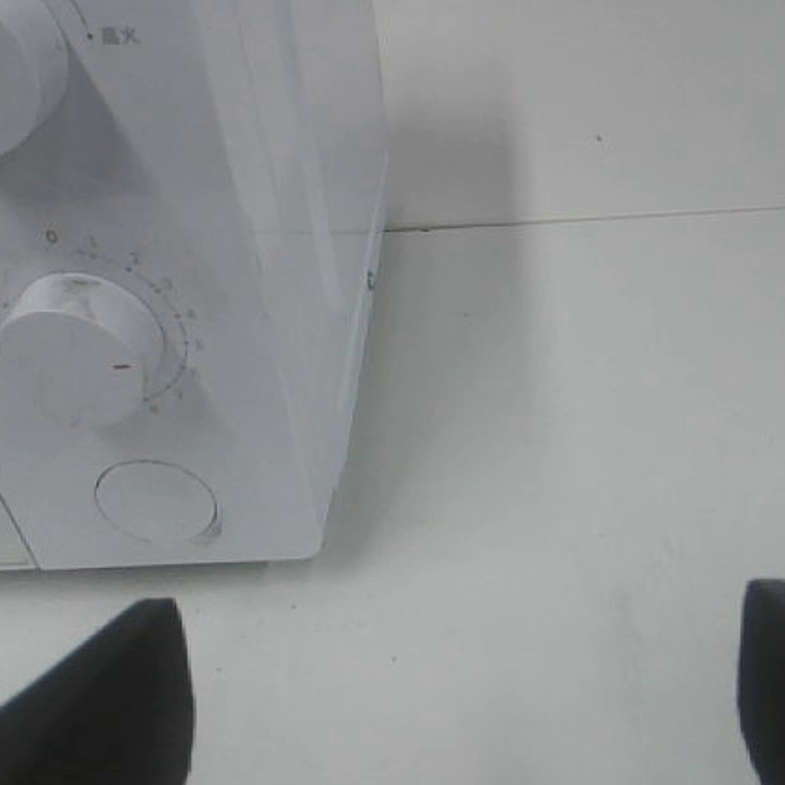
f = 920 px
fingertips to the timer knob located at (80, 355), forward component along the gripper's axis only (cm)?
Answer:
11.8 cm
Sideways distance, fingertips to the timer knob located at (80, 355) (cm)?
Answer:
left 8.8 cm
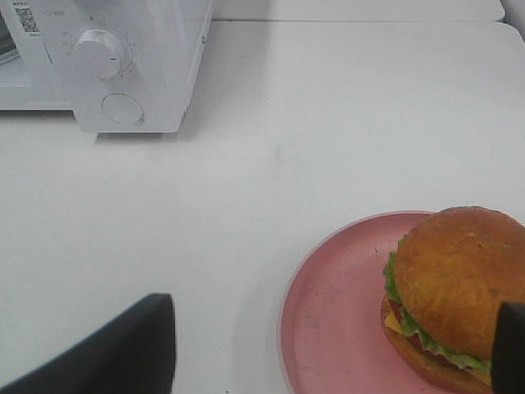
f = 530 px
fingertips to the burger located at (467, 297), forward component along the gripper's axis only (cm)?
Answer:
16.4 cm
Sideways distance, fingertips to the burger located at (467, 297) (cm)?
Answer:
right 7.6 cm
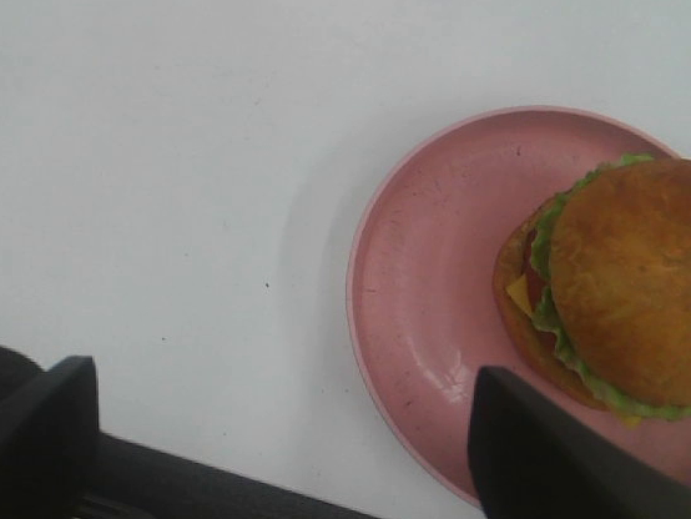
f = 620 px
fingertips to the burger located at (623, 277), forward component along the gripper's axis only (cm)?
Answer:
11.4 cm
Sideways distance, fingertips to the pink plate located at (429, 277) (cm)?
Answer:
right 7.4 cm
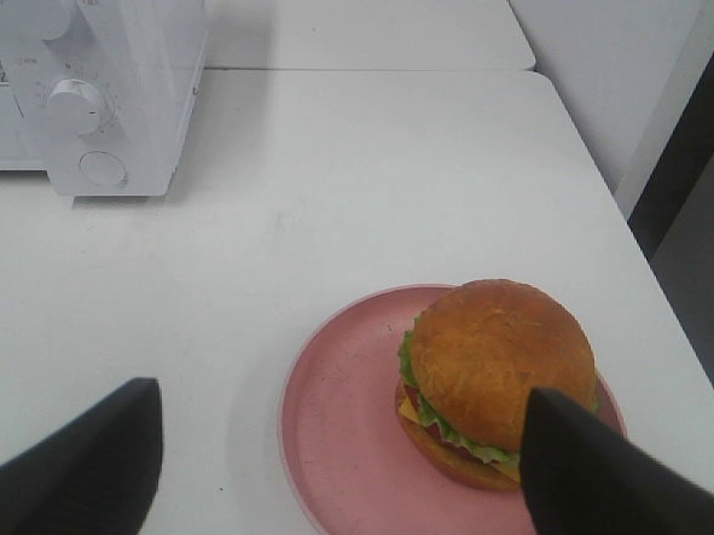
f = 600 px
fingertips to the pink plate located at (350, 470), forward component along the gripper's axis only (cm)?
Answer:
19.5 cm
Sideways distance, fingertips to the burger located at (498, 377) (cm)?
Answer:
right 7.9 cm
